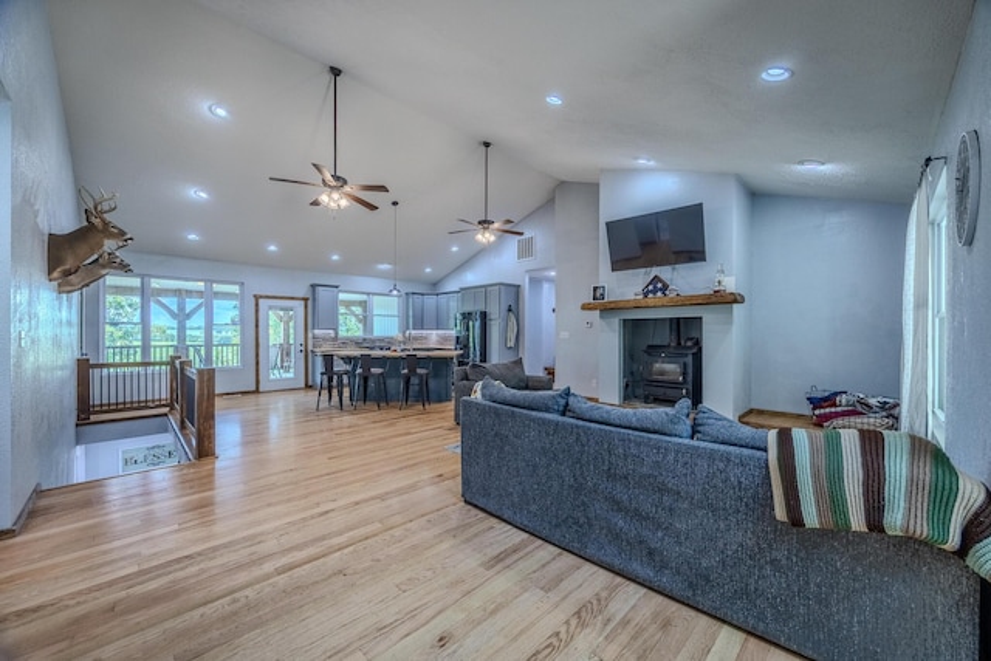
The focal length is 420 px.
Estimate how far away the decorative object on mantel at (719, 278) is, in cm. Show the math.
Edge pixels: (719, 263), (719, 293)
Actual span ≈ 34.9 cm
Apparent span = 293 - 263 = 30 px
Depth = focal length · actual span / apparent span = 420 · 34.9 / 30 = 488.6 cm
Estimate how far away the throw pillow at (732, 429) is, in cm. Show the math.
Edge pixels: (693, 419), (767, 448)
Actual span ≈ 34.8 cm
Apparent span = √((767 - 693)² + (448 - 419)²) = 79 px
Depth = focal length · actual span / apparent span = 420 · 34.8 / 79 = 185.0 cm
